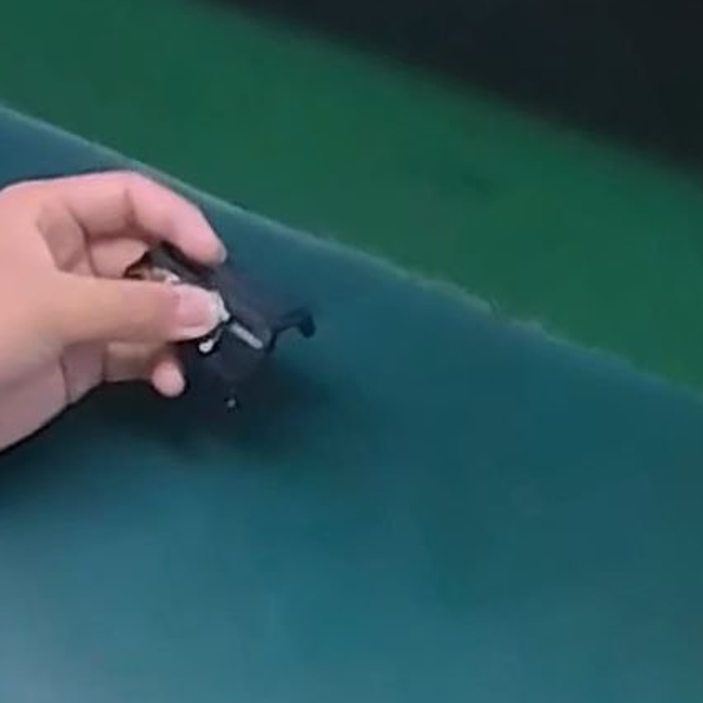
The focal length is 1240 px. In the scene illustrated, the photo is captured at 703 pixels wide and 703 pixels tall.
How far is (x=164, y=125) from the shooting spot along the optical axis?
2.304 ft

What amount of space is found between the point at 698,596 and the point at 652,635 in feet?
0.084

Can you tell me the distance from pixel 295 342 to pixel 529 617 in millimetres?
142

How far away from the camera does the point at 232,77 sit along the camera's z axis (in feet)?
2.265

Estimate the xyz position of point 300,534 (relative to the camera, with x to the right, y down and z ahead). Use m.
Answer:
(-0.020, 0.073, 0.495)

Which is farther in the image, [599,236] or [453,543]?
[599,236]

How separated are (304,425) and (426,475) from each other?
0.176ft

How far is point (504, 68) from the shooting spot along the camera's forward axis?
81.9cm

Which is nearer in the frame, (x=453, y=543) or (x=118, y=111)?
(x=453, y=543)

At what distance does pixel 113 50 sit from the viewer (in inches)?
27.08

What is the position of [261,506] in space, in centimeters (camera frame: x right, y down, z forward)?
(-3.6, 6.2, 49.6)

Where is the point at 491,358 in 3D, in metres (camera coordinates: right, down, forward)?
(0.058, 0.003, 0.525)

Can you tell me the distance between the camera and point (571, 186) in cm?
64.9

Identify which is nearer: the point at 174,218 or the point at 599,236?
the point at 174,218

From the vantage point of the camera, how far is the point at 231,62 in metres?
0.688

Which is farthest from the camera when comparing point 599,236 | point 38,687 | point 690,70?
point 690,70

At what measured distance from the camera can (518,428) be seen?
0.517 meters

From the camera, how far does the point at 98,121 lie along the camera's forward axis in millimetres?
710

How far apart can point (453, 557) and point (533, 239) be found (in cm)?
20.8

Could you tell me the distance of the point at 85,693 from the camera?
0.464m

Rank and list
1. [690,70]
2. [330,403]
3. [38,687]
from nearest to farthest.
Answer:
1. [38,687]
2. [330,403]
3. [690,70]

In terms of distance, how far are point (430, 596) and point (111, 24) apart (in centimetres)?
37.4

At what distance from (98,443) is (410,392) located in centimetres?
13.0
